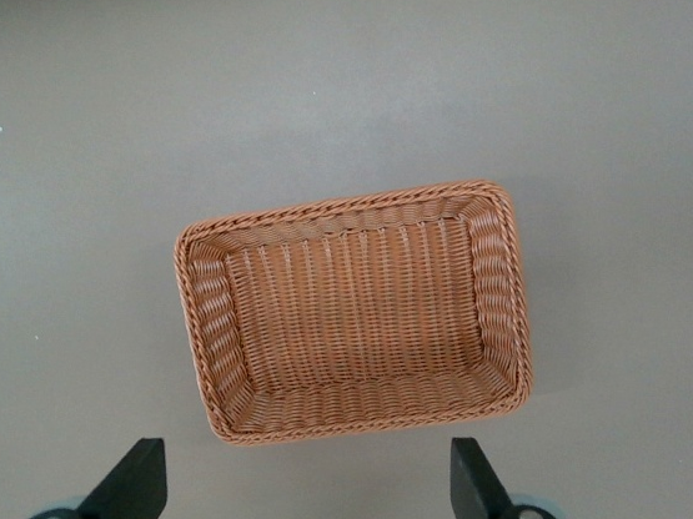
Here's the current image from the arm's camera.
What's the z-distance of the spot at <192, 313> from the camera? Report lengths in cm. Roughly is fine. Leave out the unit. 49
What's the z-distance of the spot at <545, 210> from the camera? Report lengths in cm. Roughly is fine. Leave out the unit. 53
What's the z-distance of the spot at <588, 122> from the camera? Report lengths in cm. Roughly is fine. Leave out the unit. 52
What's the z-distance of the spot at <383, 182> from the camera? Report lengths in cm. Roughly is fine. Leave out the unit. 53
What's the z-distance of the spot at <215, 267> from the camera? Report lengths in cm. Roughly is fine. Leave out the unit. 53
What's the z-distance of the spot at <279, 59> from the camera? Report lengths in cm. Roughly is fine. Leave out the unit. 52
